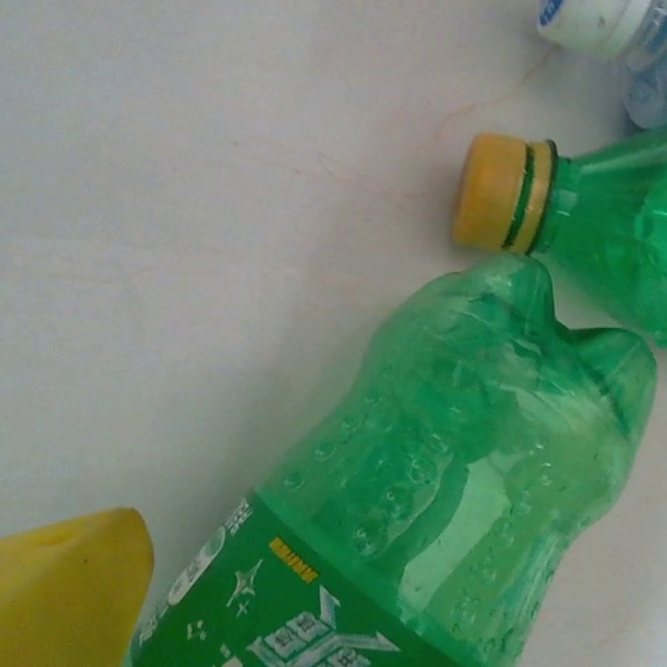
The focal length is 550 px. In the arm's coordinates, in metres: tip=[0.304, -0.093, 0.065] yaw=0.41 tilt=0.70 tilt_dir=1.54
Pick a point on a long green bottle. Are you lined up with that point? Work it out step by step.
Long green bottle: at (405, 540)
Spot straight below the gripper: (423, 535)
Error right in the picture ≈ -0.005 m
Error up in the picture ≈ 0.000 m
Picture right, in the arm's axes = (cos(yaw), sin(yaw)) = (cos(0.41), sin(0.41)) = (0.917, 0.399)
Picture up, in the arm's axes = (-sin(yaw), cos(yaw)) = (-0.399, 0.917)
Move = error right × picture right + error up × picture up = -0.005 × (0.917, 0.399) + 0.000 × (-0.399, 0.917) = (-0.005, -0.002) m
Goal = tip + move = (0.304, -0.093) + (-0.005, -0.002) = (0.299, -0.095) m
Length of the move = √((-0.005)² + (-0.002)²) = 0.005 m
Lined up (within 0.02 m)? 0.005 < 0.02, so yes
